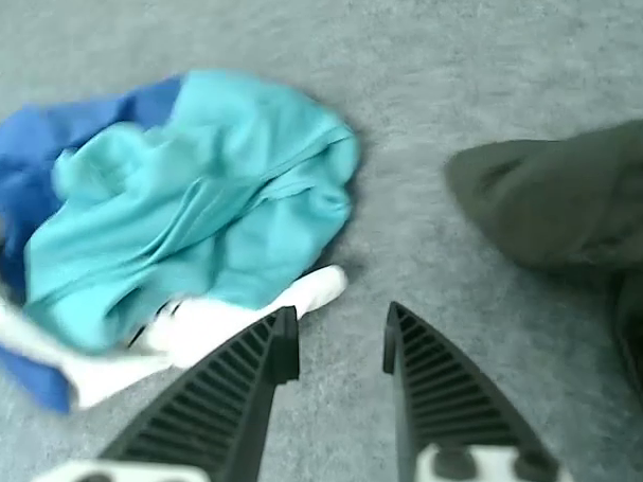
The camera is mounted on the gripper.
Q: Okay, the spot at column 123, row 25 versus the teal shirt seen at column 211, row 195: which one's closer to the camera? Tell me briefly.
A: Going with the teal shirt seen at column 211, row 195.
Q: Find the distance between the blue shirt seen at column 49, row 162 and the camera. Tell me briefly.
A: 273 millimetres or so.
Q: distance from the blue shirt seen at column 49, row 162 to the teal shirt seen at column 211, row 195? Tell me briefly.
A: About 101 millimetres.
